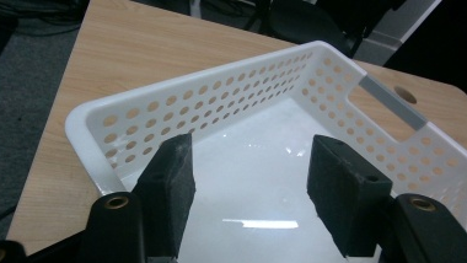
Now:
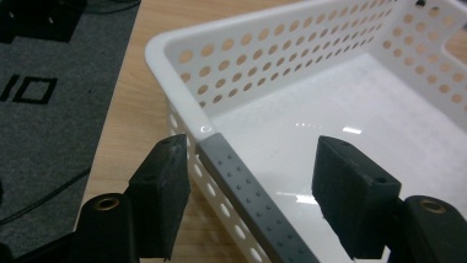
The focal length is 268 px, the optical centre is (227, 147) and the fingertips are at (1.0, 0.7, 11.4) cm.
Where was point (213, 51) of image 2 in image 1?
[138, 113]
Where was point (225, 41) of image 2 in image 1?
[150, 104]
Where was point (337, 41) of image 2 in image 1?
[260, 91]
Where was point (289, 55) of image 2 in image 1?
[216, 108]
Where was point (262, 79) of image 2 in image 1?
[191, 129]
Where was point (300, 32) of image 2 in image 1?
[224, 89]
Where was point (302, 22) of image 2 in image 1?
[225, 81]
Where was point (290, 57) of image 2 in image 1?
[217, 108]
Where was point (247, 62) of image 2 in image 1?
[174, 117]
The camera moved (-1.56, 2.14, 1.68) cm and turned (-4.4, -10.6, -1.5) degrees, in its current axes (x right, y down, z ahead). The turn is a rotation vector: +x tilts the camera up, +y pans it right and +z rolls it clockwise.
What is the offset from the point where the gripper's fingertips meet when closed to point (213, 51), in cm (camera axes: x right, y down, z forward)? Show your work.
Same point in image 1: (138, 113)
Lens distortion: small
Without the rotation = (138, 113) rotated by (4.4, 10.6, 1.5) degrees = (191, 92)
Disparity in y = 92 − 51 = 41 px
Pixels from centre = 92 − 147 = -55 px
Depth = (focal length × move down − pixels from centre × move ahead) / disparity = (268 × 2.14 − (-55) × 1.68) / 41 = (573.52 − (-92.4)) / 41 = 665.92 / 41 = 16.2 cm
Right of the camera = (x − centre x) × depth / focal length = (213 − 227) × 16.2 / 268 = -0.8 cm
Down from the camera = (y − centre y) × depth / focal length = (51 − 147) × 16.2 / 268 = -5.8 cm
Offset = (right, down, depth) − fingertips = (-0.8, -5.8, 16.2) − (1.0, 0.7, 11.4) = (-1.8, -6.5, 4.8) cm
If I closed now, would that point be between the fingertips? no
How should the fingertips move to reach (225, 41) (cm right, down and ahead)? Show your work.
Same point in image 1: (150, 104)
Lens distortion: small
Without the rotation = (150, 104) rotated by (4.4, 10.6, 1.5) degrees = (202, 83)
Disparity in y = 83 − 41 = 42 px
Pixels from centre = 83 − 147 = -64 px
Depth = (focal length × move down − pixels from centre × move ahead) / disparity = (268 × 2.14 − (-64) × 1.68) / 42 = (573.52 − (-107.52)) / 42 = 681.04 / 42 = 16.2 cm
Right of the camera = (x − centre x) × depth / focal length = (225 − 227) × 16.2 / 268 = -0.1 cm
Down from the camera = (y − centre y) × depth / focal length = (41 − 147) × 16.2 / 268 = -6.4 cm
Offset = (right, down, depth) − fingertips = (-0.1, -6.4, 16.2) − (1.0, 0.7, 11.4) = (-1.1, -7.1, 4.8) cm
If I closed now, would that point be between the fingertips? no
